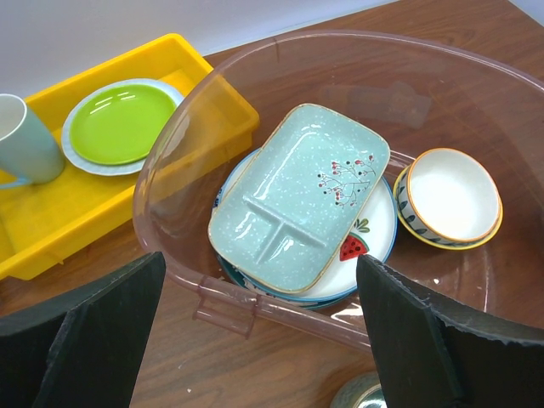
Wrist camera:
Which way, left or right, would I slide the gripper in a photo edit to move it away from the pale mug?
right
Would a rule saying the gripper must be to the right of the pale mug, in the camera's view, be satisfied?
yes
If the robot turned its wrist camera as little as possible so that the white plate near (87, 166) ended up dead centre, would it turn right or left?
left
